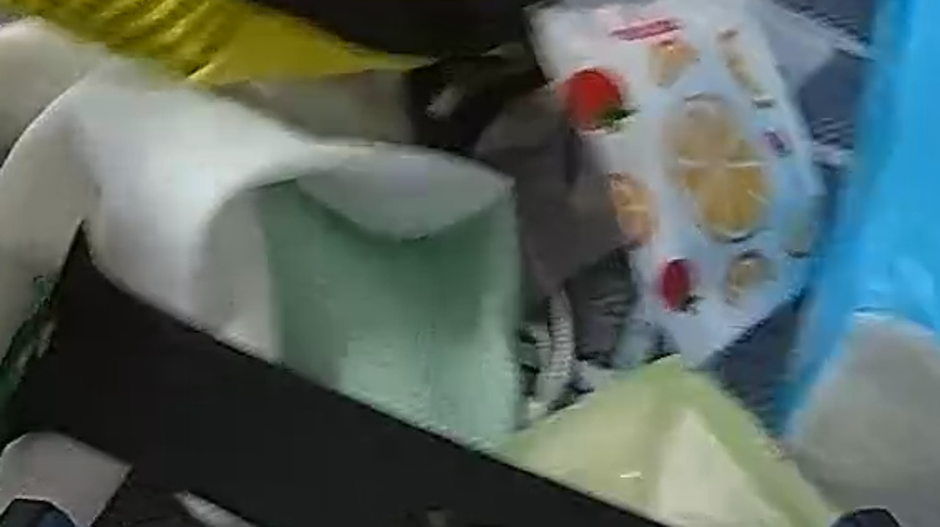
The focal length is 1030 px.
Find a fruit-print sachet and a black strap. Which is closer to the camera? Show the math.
Fruit-print sachet: at (696, 173), depth ≈ 16.8 cm
Black strap: at (430, 489), depth ≈ 12.4 cm
Depths: 12.4 < 16.8
Closer to the camera: black strap
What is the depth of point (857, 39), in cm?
23.5
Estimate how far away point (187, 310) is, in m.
0.129
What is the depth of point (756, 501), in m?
0.133
